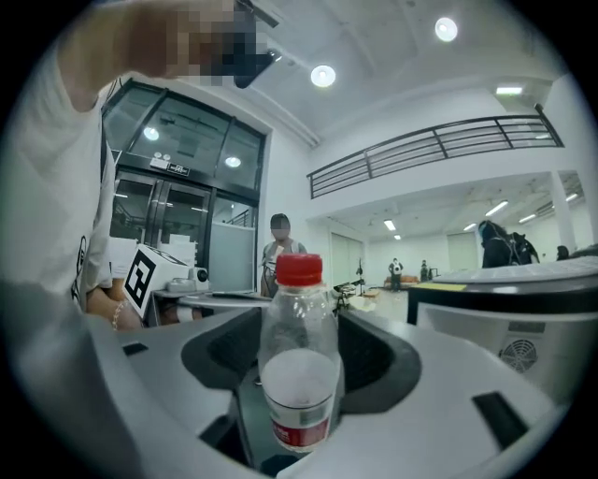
1. Find the distance between the point at <353, 201> and the camera.
2.71 metres.
2. Find the distance between the point at <389, 152> and the camera.
2.39 metres.
3. Find the distance between the point at <192, 155> and the camera.
1.96 metres.
4. Find the distance between the point at <210, 210> and the camera.
2.16 metres.
5. Find the distance between the point at <399, 257> and the camera.
6.17 metres.
6. Find the distance between the point at <239, 197> and the camera.
2.63 metres.
7. Give me the direct distance from the point at <330, 149> to the point at <192, 155>.
3.38 metres.
